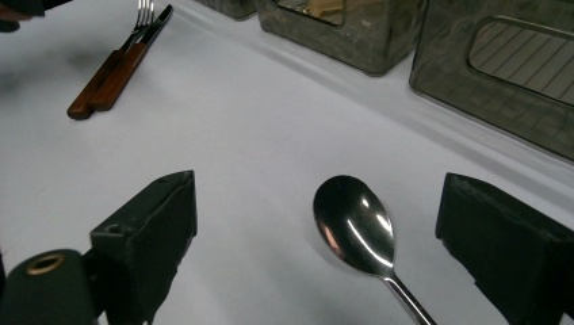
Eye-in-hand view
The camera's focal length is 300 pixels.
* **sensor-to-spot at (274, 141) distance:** 20.0 centimetres
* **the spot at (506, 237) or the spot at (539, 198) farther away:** the spot at (539, 198)
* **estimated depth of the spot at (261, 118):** 21.6 centimetres
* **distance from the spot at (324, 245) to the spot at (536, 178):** 11.7 centimetres
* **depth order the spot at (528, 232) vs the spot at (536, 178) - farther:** the spot at (536, 178)
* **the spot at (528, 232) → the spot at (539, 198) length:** 11.0 centimetres
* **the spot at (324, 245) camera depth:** 14.8 centimetres
